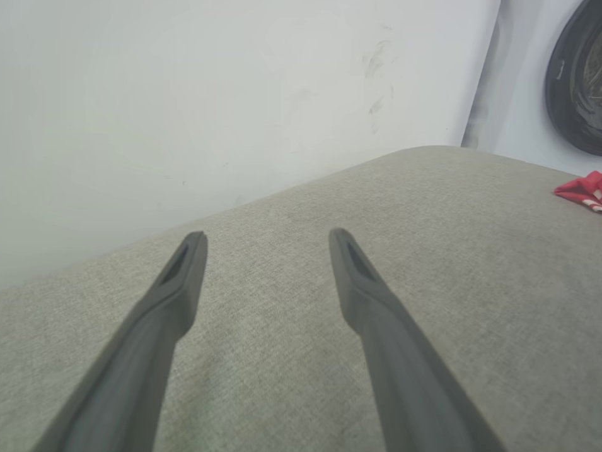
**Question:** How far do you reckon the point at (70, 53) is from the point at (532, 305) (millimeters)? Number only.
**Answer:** 446

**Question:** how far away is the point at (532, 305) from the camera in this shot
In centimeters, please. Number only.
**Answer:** 18.7

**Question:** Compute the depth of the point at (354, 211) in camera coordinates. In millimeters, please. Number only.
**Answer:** 287

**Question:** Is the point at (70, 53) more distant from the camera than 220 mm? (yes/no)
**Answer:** yes

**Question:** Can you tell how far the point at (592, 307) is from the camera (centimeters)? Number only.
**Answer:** 18.9

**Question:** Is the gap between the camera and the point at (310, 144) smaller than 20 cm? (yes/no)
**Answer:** no

